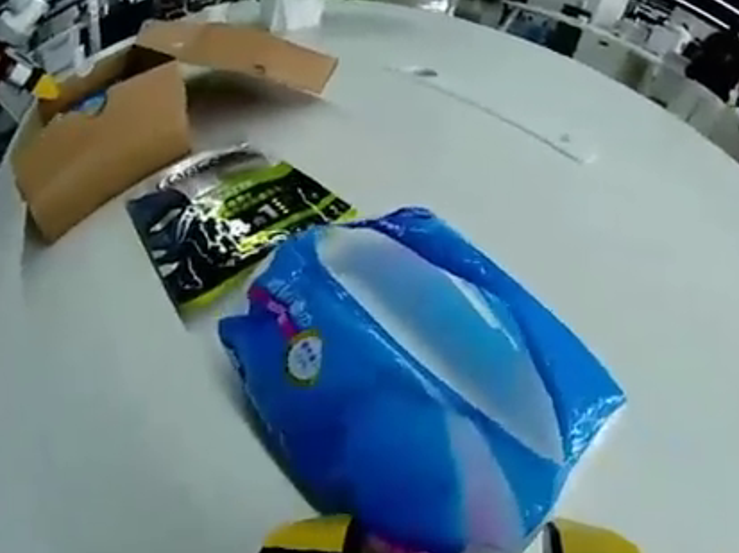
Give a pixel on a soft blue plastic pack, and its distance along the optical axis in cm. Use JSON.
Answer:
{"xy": [419, 374], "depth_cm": 9.6}

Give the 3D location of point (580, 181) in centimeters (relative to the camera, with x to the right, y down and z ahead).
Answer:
(18.2, -9.3, 29.6)

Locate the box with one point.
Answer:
(106, 142)

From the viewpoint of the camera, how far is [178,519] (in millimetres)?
116

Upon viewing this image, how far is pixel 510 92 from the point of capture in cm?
44.9

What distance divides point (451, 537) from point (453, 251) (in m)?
0.084

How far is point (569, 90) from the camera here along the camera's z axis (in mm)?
519

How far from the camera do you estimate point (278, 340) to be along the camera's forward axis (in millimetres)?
124

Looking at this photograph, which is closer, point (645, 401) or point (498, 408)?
point (498, 408)

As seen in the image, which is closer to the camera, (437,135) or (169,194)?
(169,194)

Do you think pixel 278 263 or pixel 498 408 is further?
pixel 278 263

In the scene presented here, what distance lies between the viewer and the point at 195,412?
0.486 ft

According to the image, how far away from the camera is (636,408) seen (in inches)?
5.83

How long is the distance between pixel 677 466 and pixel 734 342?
137 mm

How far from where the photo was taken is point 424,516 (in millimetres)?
87

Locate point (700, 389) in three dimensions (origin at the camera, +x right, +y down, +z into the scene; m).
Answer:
(0.195, 0.060, 0.154)

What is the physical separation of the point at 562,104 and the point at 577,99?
0.249ft

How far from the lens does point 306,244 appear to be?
13.2 centimetres

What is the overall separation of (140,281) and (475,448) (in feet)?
0.678
